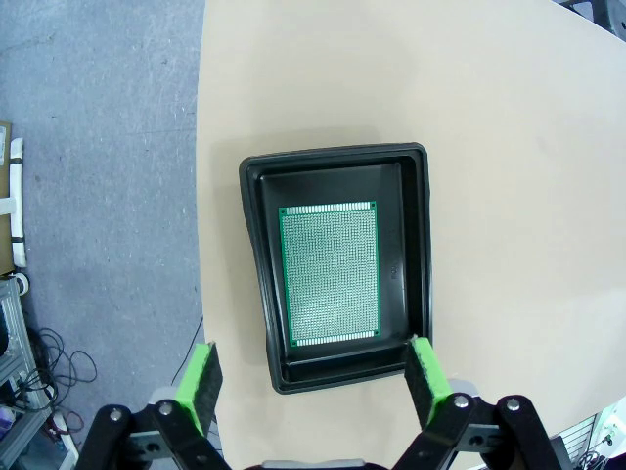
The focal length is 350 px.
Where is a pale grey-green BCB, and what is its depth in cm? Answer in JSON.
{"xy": [328, 275], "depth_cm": 28.7}
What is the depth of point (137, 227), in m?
1.072
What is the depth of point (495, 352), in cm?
33.3
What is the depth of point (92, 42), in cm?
92.7
